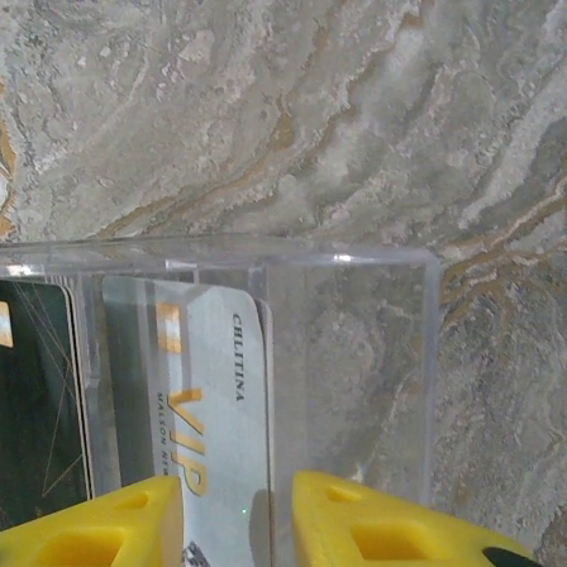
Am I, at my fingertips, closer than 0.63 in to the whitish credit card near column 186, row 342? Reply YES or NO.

NO.

